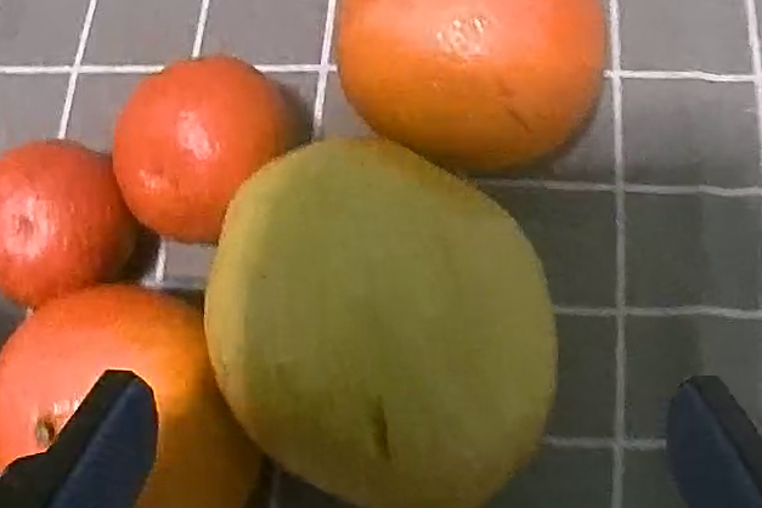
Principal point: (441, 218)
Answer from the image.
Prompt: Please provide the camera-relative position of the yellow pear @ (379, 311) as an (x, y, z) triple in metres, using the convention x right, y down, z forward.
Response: (-0.005, 0.020, 0.123)

